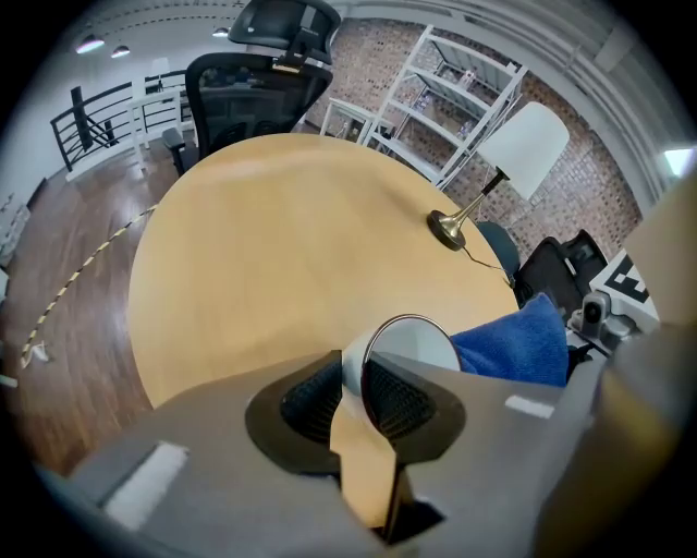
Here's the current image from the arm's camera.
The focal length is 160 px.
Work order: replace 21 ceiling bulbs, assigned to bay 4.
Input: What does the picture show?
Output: A gripper holds a white cup by its rim over a round wooden table with a lamp and a blue cloth on it, in a room with a brick wall.
Input: Tell me the distance between the camera and point <382, 130>. A rough figure will do. Don't use digits.
Output: One hundred seventy-two centimetres.
Input: Guess how far the white mug at <408, 340> is from the lens. A rough figure will do. Don't use digits.
Output: Twelve centimetres.
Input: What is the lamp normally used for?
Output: It is used to light up the area around it.
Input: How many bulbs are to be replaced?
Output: 21 bulbs
Input: Is point <415, 192> set back farther from the camera than point <209, 322>?
Output: Yes.
Input: Quick one: depth of point <410, 306>? A rough figure will do. Don't use digits.
Output: Twenty-three centimetres.
